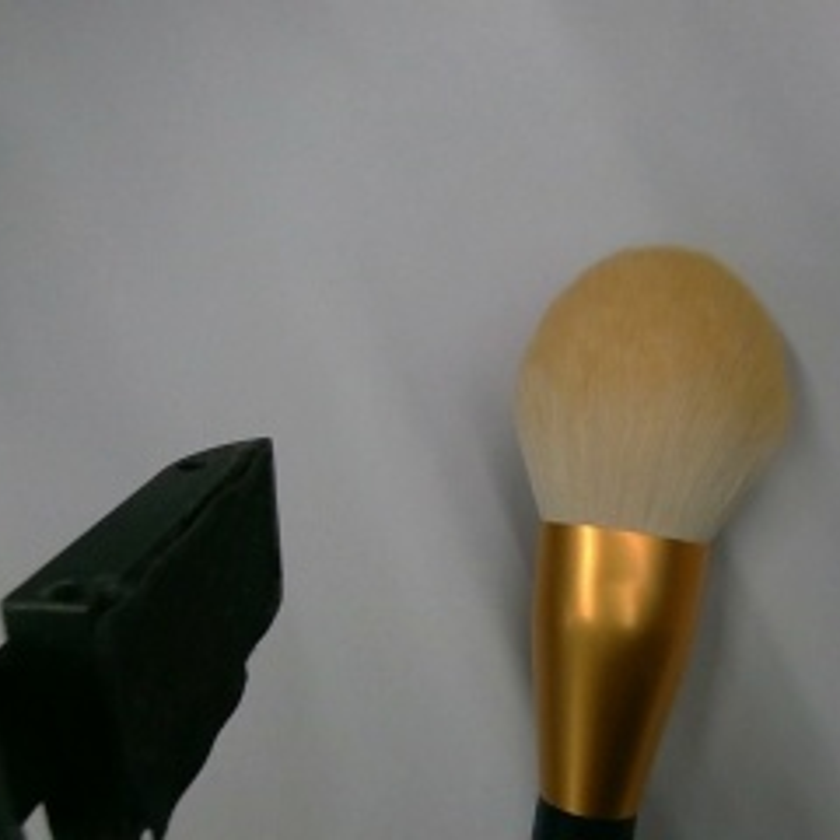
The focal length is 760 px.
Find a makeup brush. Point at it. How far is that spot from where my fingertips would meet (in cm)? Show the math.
Where the fingertips would meet: at (577, 464), depth ≈ 11.2 cm
Makeup brush: at (656, 393), depth ≈ 12.1 cm
Forward = object depth - fingertip depth = 12.1 - 11.2 = 0.9 cm
Right of the fingertips ≈ 1.3 cm
Down from the fingertips ≈ -1.1 cm
Distance = √(forward² + right² + down²) = √(0.9² + 1.3² + (-1.1)²) = 1.9 cm
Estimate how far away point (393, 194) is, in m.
0.169
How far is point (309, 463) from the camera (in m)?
0.157
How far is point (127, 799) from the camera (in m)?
0.062
